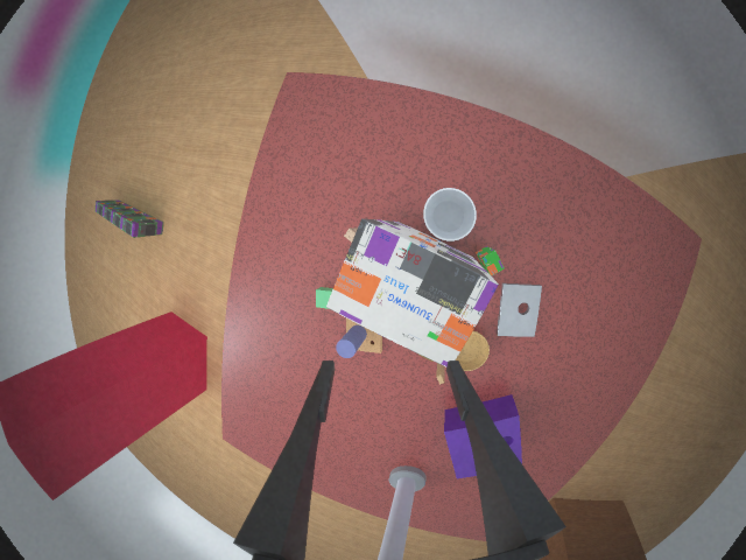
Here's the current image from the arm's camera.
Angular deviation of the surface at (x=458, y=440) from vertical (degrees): 90
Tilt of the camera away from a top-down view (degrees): 18
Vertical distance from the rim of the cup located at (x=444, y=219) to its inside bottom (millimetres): 83
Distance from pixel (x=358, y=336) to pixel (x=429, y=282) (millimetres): 248
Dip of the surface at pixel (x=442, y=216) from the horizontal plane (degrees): 0
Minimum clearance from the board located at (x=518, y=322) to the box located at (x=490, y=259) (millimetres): 39
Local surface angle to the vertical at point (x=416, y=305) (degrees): 90
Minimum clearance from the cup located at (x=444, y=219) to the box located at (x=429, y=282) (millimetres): 7
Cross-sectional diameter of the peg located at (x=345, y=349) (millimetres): 33
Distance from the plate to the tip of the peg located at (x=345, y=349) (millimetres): 70
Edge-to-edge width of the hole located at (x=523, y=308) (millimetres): 22
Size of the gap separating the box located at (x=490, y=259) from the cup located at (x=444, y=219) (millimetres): 38
